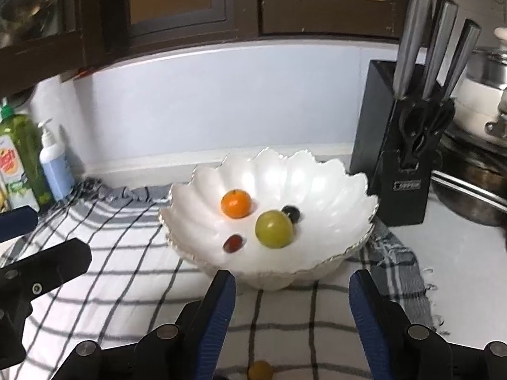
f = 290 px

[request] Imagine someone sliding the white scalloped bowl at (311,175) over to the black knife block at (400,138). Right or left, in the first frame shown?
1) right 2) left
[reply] 1
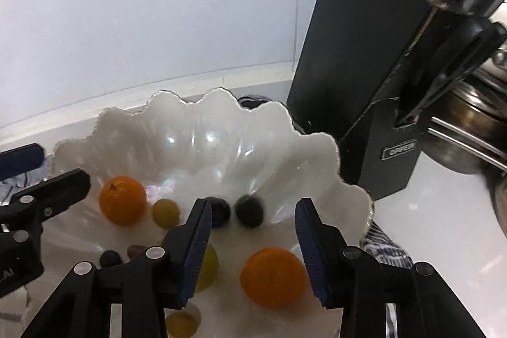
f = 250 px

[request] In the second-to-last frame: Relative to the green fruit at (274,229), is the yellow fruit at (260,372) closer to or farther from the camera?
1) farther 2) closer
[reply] 2
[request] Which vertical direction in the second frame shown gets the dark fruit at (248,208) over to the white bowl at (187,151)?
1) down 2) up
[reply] 2
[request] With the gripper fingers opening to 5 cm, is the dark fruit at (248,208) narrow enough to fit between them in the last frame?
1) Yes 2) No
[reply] 1
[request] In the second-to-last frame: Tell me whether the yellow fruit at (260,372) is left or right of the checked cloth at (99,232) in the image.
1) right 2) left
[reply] 1
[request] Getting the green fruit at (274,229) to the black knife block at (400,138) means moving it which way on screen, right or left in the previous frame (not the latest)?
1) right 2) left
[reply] 1
